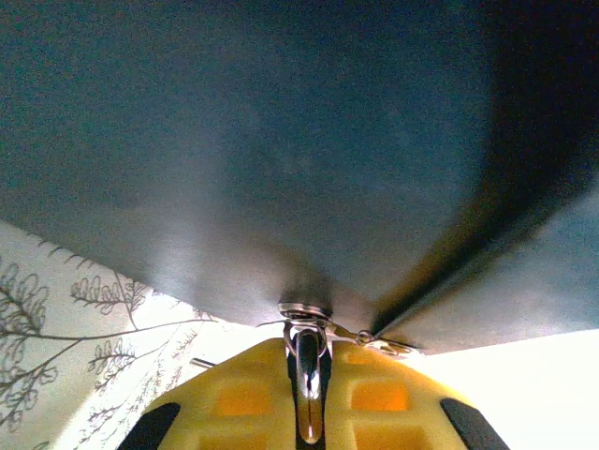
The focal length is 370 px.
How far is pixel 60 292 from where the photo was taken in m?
0.070

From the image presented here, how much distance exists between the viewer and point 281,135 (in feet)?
0.112

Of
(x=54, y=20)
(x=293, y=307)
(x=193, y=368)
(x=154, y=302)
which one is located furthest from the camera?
(x=193, y=368)

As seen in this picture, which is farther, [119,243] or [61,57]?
[119,243]

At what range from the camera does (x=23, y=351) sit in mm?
64

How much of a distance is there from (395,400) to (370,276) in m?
0.028

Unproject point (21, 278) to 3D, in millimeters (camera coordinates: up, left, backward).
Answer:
(-9, 48, -62)

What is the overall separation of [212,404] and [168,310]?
0.056 meters

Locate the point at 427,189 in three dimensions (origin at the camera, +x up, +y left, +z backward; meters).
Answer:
(0.004, -0.013, -0.038)

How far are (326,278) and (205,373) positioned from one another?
33mm

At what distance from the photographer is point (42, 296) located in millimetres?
66

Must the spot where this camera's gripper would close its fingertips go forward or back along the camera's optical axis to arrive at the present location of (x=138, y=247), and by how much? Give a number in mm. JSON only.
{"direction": "back", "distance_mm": 28}

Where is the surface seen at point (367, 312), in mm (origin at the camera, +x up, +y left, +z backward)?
(-19, -14, -79)

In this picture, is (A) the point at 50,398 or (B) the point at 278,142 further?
(A) the point at 50,398

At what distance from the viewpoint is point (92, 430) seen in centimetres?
8.7

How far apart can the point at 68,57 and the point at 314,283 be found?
1.96 inches

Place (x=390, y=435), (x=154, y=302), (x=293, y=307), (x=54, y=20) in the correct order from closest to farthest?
(x=54, y=20)
(x=390, y=435)
(x=293, y=307)
(x=154, y=302)

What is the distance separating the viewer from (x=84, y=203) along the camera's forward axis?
2.01 inches

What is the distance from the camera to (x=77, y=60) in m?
0.029

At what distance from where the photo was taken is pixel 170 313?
116 millimetres

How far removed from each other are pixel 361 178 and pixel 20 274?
0.060 m

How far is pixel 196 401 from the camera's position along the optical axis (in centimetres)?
6.4

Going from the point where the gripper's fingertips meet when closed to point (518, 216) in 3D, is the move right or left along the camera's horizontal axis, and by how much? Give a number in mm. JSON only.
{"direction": "right", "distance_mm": 22}

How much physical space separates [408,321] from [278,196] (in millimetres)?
50

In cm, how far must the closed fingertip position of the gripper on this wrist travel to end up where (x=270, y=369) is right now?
2.1

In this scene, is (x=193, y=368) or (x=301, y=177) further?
(x=193, y=368)

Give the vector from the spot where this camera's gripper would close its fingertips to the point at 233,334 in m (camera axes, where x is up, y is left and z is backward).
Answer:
(-0.021, 0.037, -0.092)
